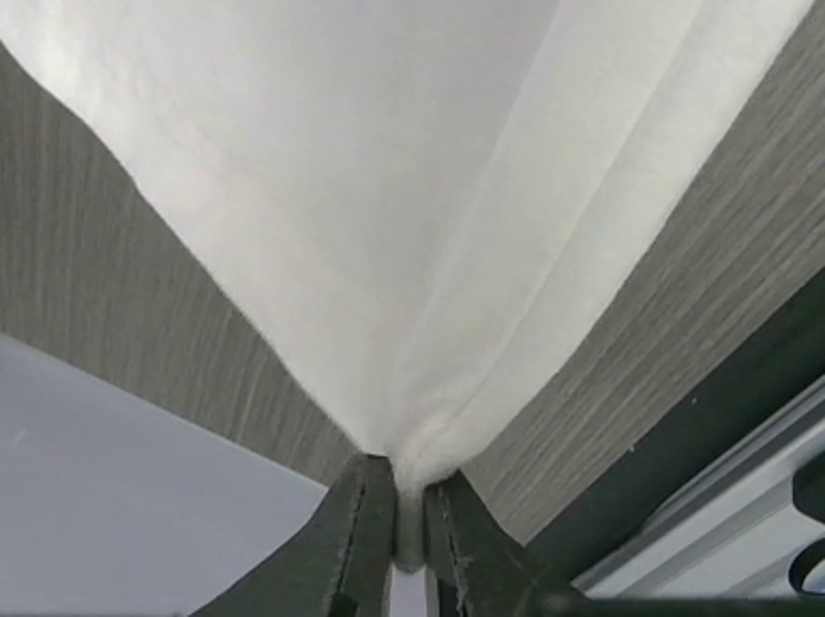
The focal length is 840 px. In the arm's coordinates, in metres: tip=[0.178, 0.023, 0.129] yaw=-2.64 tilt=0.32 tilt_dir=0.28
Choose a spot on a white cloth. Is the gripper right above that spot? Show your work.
White cloth: pixel (414, 82)
Where the gripper would land: (541, 124)
Offset right in the image: about -0.029 m
Offset up in the image: about 0.018 m
Image right, in the arm's axes = (cos(yaw), sin(yaw)) = (cos(-2.64), sin(-2.64)) = (-0.877, -0.481)
Image up, in the arm's axes = (-sin(yaw), cos(yaw)) = (0.481, -0.877)
Move = offset right * image right + offset up * image up = -0.029 * (-0.877, -0.481) + 0.018 * (0.481, -0.877) = (0.034, -0.002) m
New position = tip + move = (0.178, 0.023) + (0.034, -0.002) = (0.212, 0.021) m
Distance to move = sqrt(0.034^2 + (-0.002)^2) = 0.034 m
Lined up (within 0.02 m)? 0.034 >= 0.02, so no
